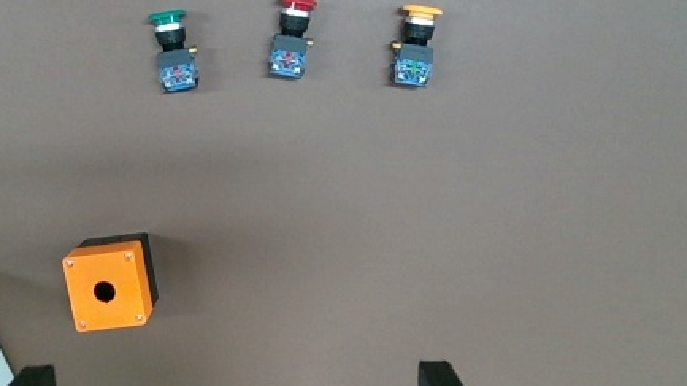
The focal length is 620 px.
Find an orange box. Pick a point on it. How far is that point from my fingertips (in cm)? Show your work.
Where the fingertips would meet: pixel (237, 374), depth ~ 16.4 cm
Orange box: pixel (110, 274), depth ~ 60.6 cm
Forward = object depth - fingertip depth = 60.6 - 16.4 = 44.2 cm
Right of the fingertips ~ -15.5 cm
Down from the fingertips ~ 6.2 cm
Distance = sqrt(forward**2 + right**2 + down**2) = sqrt(44.2**2 + (-15.5)**2 + 6.2**2) = 47.2 cm
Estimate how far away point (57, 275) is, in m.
0.672
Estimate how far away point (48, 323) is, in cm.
68.2
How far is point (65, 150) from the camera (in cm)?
65.0
